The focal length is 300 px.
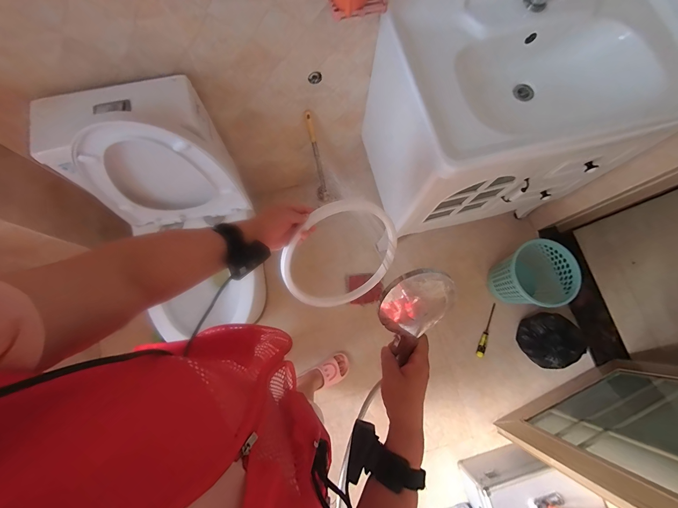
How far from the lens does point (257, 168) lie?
4.167 feet

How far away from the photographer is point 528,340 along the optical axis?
1.347 meters

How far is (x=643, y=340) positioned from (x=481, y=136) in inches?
53.27

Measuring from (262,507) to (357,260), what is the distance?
1215 millimetres

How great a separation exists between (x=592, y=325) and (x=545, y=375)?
426mm

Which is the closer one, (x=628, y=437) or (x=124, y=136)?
(x=124, y=136)

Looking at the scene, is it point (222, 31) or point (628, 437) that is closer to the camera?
point (222, 31)

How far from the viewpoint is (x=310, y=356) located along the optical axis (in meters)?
1.378

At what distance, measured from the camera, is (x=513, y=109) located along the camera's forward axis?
931 millimetres

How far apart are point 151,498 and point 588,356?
1.763 metres

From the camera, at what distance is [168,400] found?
0.251m

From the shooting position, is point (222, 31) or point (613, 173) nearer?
point (222, 31)

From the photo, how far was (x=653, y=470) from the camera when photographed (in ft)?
2.576

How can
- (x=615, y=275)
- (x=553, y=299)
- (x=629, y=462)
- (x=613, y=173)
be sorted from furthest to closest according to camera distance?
(x=615, y=275) → (x=553, y=299) → (x=613, y=173) → (x=629, y=462)

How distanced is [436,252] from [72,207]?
147.9 centimetres

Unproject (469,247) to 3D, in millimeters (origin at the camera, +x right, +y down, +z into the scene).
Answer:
(630, -30, 1449)

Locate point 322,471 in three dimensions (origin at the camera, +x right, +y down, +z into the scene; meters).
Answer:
(-0.025, 0.327, 0.451)

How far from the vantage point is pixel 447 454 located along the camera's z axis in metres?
1.306

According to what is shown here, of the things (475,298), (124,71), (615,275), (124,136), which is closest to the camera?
(124,136)

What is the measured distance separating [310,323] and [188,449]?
1.178 m

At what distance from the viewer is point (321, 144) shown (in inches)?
47.01

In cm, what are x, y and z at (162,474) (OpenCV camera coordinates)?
(-12.2, 15.3, 20.8)

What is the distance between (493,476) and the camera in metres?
1.119
